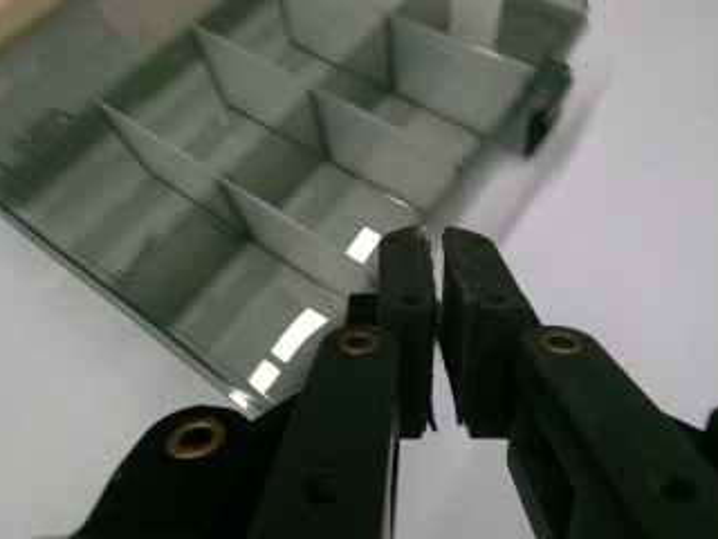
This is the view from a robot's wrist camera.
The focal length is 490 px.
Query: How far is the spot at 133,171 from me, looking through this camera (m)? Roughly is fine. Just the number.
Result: 0.22
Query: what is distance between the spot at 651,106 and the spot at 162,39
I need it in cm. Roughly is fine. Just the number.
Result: 24
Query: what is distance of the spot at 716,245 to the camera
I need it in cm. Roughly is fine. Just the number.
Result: 18
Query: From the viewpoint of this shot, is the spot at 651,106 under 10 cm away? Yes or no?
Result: no
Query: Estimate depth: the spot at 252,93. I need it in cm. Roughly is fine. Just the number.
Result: 21
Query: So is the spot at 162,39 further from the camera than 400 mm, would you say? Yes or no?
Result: no
